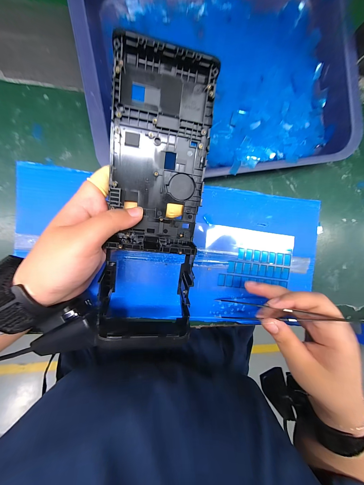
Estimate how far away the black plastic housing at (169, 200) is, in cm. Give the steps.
Edge pixels: (167, 43), (149, 345)
Real size ≈ 24.7 cm
Apparent size = sqrt((167 - 149)^2 + (345 - 43)^2) = 303 px
Focal length ≈ 190 px
Distance from the camera = focal length * real size / apparent size = 190 * 24.7 / 303 = 15.5 cm
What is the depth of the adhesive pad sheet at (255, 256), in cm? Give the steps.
Edge pixels: (205, 248), (293, 248)
Real size ≈ 10.1 cm
Apparent size = 293 - 205 = 88 px
Distance from the camera = focal length * real size / apparent size = 190 * 10.1 / 88 = 21.8 cm
